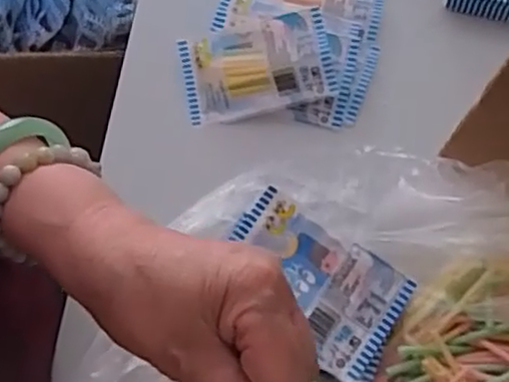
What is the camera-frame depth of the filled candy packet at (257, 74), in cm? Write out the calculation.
Opposite edges: (183, 67), (329, 67)
Real size parallel to the image plane ≈ 10.2 cm
Size in pixels = 329 - 183 = 146 px
Focal length ≈ 670 px
Distance = focal length * real size / size in pixels = 670 * 10.2 / 146 = 46.8 cm
